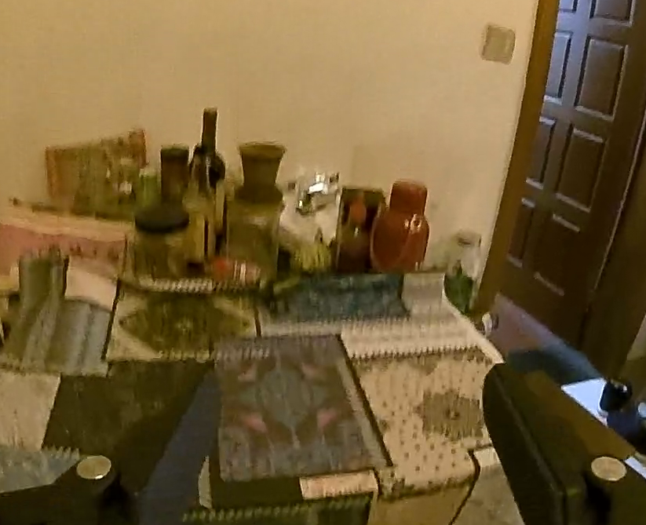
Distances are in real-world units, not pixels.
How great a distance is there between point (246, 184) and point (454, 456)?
55.0 cm

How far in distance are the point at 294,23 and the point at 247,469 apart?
34.35 inches

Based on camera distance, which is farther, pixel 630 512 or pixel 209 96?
pixel 209 96

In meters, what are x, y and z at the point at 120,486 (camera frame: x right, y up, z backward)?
(-0.039, -0.043, -0.079)

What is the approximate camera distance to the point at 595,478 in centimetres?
7.3

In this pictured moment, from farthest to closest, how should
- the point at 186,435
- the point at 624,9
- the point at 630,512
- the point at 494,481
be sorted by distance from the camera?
the point at 624,9 > the point at 494,481 > the point at 186,435 > the point at 630,512

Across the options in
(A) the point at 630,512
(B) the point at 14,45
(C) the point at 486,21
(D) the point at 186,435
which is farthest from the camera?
(C) the point at 486,21

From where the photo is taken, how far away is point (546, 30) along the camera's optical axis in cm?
104.5

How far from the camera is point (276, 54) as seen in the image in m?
0.98

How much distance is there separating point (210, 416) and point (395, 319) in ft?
2.37

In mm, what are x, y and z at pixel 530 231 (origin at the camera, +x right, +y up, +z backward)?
(1001, 146, -2184)

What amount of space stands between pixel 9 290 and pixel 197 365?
0.35 m

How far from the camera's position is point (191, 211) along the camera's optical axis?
855 millimetres

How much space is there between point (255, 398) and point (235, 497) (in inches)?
6.39

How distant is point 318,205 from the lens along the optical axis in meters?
1.10

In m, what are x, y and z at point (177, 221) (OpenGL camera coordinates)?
(-0.230, 0.063, -0.738)

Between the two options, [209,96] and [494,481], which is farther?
[209,96]

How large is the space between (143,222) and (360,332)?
388mm

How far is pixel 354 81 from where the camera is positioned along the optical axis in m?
1.04

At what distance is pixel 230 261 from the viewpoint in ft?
2.66

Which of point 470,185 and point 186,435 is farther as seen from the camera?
point 470,185

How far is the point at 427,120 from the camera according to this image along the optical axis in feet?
3.66

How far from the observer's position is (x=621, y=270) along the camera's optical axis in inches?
68.22
